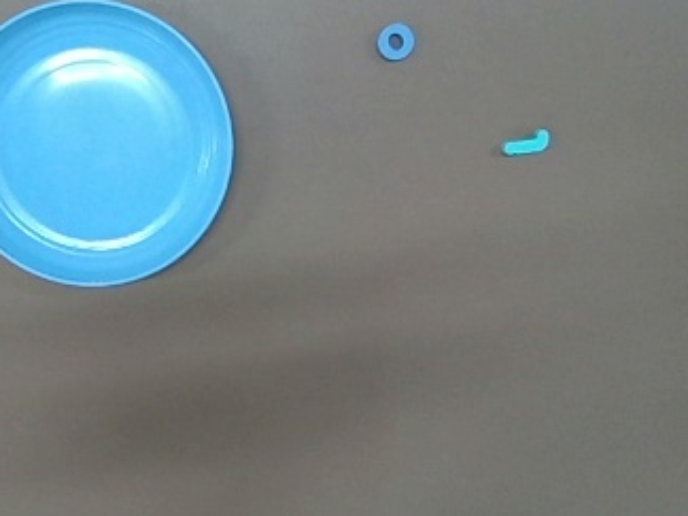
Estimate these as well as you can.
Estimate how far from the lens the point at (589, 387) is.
66 cm

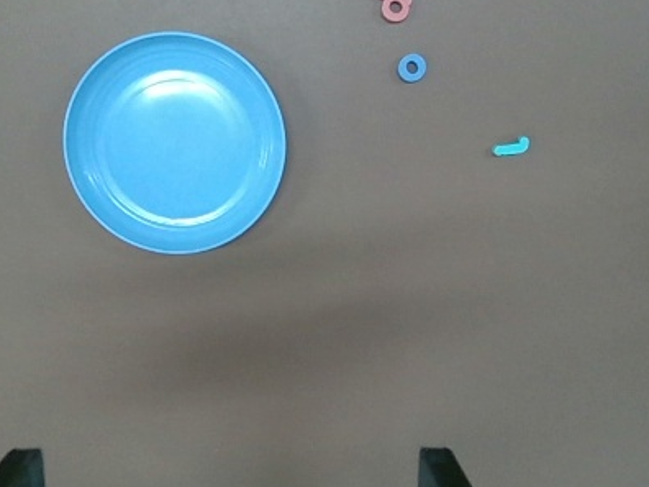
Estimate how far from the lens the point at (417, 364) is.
65 cm

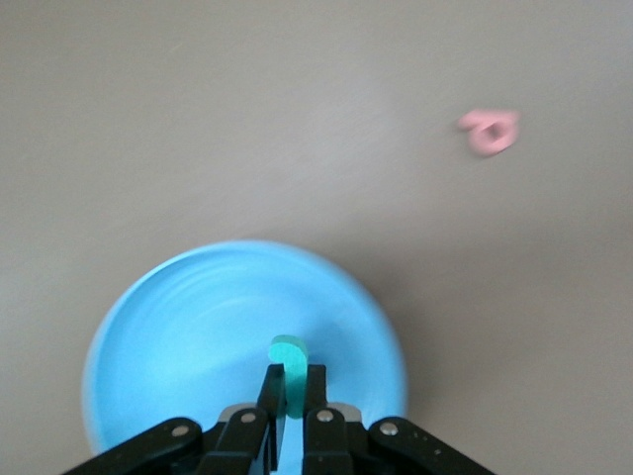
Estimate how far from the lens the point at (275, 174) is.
25 cm

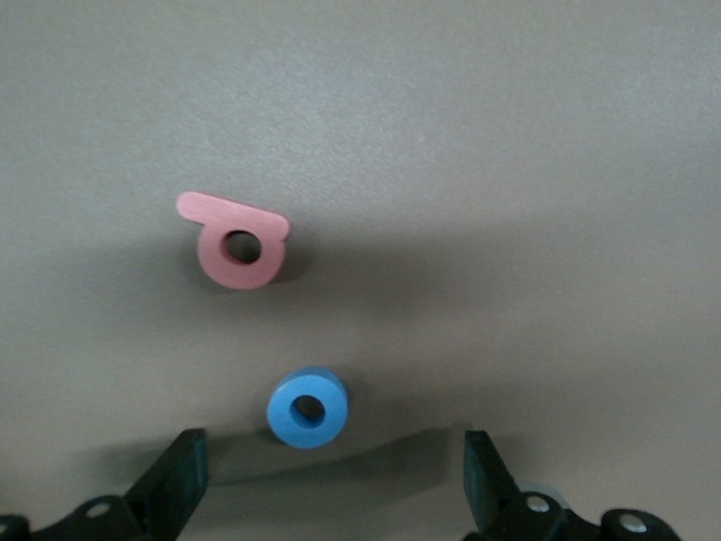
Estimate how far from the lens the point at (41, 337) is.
13 cm

